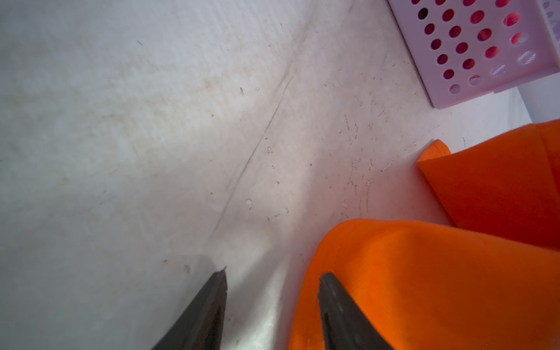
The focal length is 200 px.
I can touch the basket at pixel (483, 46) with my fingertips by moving 17.5 cm to the right, 10.2 cm up and 12.9 cm forward.
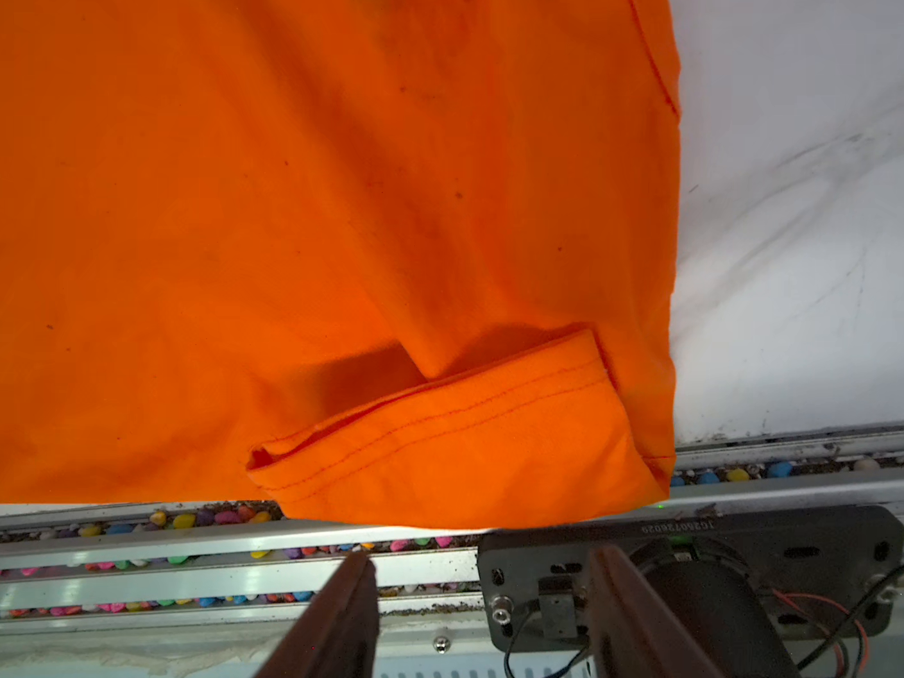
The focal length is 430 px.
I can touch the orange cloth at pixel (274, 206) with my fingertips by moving 8.5 cm to the left, 5.1 cm up and 11.4 cm forward.
